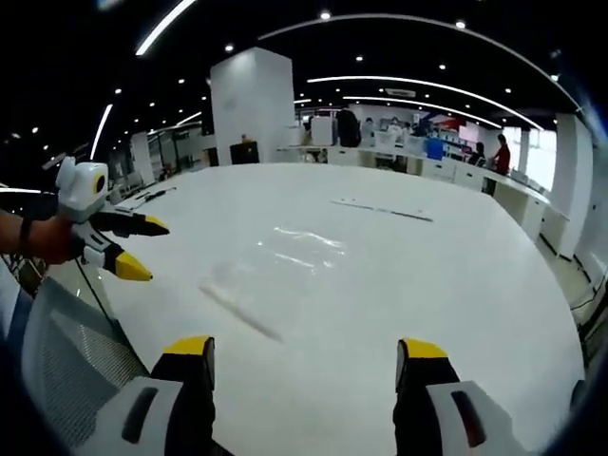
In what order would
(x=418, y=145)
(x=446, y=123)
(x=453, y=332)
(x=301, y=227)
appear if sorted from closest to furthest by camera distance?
(x=453, y=332), (x=301, y=227), (x=418, y=145), (x=446, y=123)

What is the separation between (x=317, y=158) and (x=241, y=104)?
130.0cm

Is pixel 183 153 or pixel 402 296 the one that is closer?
pixel 402 296

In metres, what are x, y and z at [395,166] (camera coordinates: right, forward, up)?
(1.987, 3.860, 1.651)

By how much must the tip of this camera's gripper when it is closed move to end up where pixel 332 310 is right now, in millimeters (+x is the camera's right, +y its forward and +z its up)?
(25, 120, -33)

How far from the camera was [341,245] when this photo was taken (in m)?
0.38

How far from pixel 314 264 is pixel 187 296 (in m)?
0.22

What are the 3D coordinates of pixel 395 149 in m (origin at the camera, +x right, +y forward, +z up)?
(1.097, 2.066, 1.119)

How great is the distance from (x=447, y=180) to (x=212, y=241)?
96.09 inches

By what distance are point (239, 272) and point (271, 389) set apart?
20.3 cm

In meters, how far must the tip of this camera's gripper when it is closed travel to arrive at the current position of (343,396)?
0.10

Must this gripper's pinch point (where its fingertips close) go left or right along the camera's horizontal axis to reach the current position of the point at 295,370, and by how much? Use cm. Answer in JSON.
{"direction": "left", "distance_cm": 2.1}

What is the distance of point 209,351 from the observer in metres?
0.09

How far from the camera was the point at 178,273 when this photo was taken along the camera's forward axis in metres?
0.32

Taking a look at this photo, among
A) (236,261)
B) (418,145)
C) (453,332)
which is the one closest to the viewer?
(453,332)

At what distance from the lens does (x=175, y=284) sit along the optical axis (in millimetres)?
294

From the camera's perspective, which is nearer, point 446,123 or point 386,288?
point 386,288

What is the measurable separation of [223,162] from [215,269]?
270.5 centimetres

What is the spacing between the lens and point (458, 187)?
79.1cm

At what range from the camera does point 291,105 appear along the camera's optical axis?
2562 mm

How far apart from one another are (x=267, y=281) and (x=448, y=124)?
627.3 centimetres

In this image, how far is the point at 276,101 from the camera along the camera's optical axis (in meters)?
2.32

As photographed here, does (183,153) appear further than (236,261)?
Yes

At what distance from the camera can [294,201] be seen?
59.5cm

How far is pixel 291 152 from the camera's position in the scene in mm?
2603

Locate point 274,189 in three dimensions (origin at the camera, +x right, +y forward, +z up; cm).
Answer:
(-11.6, 72.8, 19.6)

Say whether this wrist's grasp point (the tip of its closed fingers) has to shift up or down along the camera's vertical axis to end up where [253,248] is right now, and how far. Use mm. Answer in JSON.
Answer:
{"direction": "up", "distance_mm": 42}
